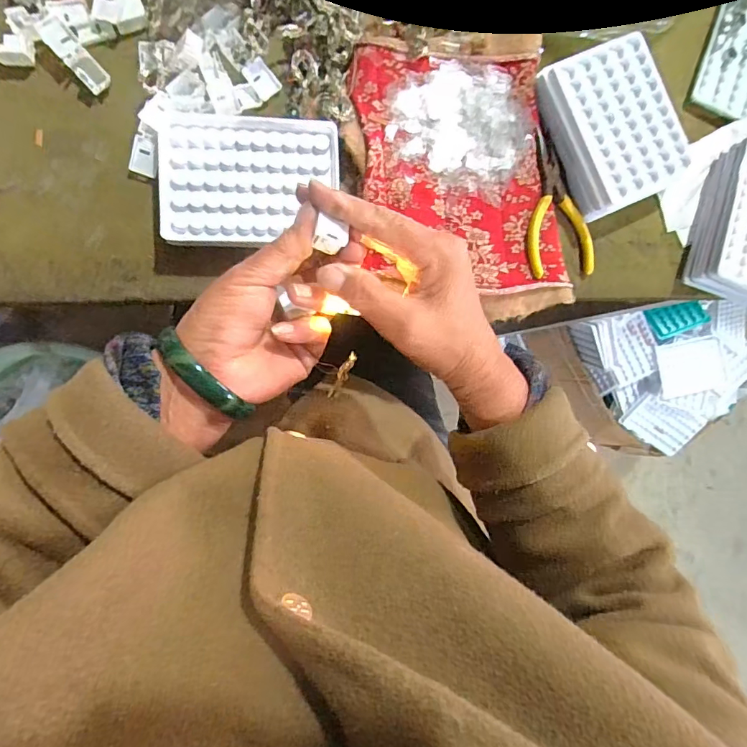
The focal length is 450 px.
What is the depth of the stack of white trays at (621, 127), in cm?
37.7
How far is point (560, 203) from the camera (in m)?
0.375
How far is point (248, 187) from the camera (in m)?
0.337
